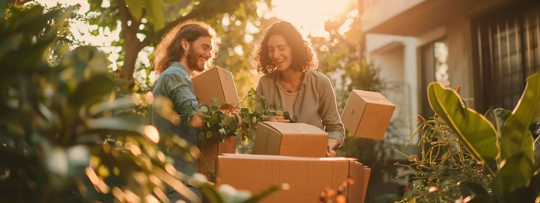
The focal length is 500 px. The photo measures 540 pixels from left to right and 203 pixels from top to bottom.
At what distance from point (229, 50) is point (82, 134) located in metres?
12.3

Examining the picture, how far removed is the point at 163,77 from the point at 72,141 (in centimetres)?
154

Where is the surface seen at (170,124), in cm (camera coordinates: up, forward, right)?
(-11, 245, -49)

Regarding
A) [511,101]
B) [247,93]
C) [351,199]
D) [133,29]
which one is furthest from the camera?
[511,101]

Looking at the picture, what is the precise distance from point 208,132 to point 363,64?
7.27m

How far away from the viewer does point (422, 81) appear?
1017cm

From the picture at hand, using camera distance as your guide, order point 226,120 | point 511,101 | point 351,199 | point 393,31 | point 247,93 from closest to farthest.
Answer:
point 351,199 → point 226,120 → point 247,93 → point 511,101 → point 393,31

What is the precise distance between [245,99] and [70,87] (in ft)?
6.19

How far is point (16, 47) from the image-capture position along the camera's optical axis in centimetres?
105

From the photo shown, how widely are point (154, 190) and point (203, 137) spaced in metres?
1.24

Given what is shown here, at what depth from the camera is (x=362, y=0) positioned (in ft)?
37.8

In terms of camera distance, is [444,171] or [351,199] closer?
[351,199]

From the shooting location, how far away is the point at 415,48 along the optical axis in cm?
1024

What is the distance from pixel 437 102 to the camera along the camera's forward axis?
189 cm

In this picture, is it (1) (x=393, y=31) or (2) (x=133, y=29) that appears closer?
(2) (x=133, y=29)

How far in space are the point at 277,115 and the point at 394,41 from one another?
9.08 m

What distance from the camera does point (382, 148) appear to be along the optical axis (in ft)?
27.1

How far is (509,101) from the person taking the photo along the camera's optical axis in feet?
23.6

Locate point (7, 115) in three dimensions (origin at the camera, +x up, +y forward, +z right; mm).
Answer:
(-29, 1014, -535)

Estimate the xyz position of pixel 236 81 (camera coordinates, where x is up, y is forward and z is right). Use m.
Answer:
(0.47, 11.67, -0.79)

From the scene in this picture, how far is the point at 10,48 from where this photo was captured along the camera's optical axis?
40.8 inches

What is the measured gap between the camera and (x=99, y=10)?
2.10m

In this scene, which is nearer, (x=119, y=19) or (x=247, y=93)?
(x=247, y=93)
